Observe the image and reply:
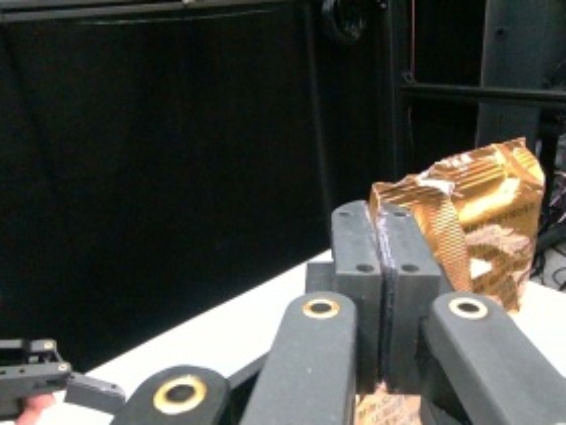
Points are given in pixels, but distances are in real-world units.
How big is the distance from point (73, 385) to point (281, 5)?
1.15m

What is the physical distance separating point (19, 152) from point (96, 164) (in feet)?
0.49

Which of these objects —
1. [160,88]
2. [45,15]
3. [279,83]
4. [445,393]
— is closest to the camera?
[445,393]

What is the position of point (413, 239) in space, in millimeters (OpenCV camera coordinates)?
(28, 6, 91)

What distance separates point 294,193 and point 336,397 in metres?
1.40

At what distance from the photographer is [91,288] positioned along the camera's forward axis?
114.1 cm

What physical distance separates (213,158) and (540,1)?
3.504 feet

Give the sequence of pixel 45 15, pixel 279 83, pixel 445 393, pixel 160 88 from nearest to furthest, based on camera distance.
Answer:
1. pixel 445 393
2. pixel 45 15
3. pixel 160 88
4. pixel 279 83

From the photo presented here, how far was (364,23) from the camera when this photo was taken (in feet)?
4.66

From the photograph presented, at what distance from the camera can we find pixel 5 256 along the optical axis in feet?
3.36

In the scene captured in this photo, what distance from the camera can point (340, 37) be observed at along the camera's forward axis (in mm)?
1375

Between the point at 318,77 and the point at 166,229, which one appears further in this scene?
the point at 318,77

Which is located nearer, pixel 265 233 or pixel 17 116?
pixel 17 116

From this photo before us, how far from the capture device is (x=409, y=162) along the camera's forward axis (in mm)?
1532

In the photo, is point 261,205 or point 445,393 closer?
point 445,393

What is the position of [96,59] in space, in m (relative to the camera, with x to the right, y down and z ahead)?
(-0.415, -0.342, 1.040)

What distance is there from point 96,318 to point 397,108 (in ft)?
3.58

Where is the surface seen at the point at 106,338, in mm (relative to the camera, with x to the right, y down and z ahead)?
(-457, 331, 1192)

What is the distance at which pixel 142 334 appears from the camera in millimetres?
1249

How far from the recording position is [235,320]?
0.53 meters

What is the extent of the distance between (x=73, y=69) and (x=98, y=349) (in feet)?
2.25

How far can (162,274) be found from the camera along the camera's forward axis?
1.24 m

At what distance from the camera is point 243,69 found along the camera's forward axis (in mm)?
1247
